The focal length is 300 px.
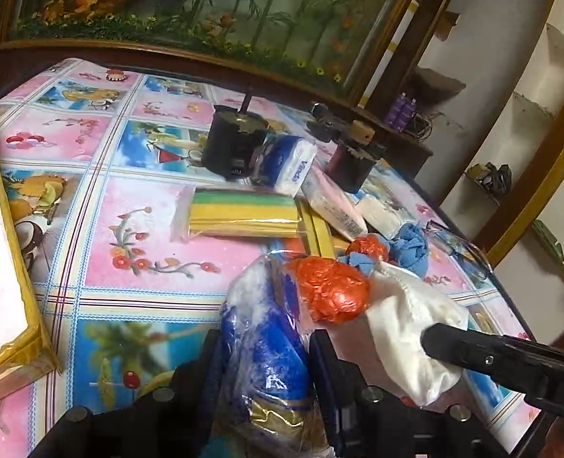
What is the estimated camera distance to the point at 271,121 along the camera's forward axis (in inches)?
21.48

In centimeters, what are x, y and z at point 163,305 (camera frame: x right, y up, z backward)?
(-6.9, -4.4, -16.0)

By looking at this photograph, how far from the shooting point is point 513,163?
1.140 metres

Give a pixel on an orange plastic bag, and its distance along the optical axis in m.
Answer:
(334, 294), 0.174 m

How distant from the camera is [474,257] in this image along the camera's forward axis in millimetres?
430

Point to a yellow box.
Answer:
[27,272]

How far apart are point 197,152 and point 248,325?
0.881 feet

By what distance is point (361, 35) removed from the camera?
1.328 metres

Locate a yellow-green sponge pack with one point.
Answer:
(244, 212)

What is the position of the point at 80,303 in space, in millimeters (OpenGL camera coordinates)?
(-113, -39, -135)

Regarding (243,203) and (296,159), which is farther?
(296,159)

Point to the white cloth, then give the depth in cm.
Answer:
(409,330), 13.8 cm

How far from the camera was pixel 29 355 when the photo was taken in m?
0.072

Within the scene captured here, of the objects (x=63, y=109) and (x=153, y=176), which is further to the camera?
(x=63, y=109)

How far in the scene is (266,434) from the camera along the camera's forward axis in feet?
0.274

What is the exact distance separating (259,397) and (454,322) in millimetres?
114

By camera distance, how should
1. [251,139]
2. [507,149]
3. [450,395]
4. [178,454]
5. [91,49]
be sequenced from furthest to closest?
[507,149] > [91,49] > [251,139] > [450,395] > [178,454]

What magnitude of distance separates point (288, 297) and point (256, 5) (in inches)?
57.98

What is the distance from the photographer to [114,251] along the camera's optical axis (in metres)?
0.174

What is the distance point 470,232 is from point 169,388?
5.335 feet

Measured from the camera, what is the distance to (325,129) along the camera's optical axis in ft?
1.863
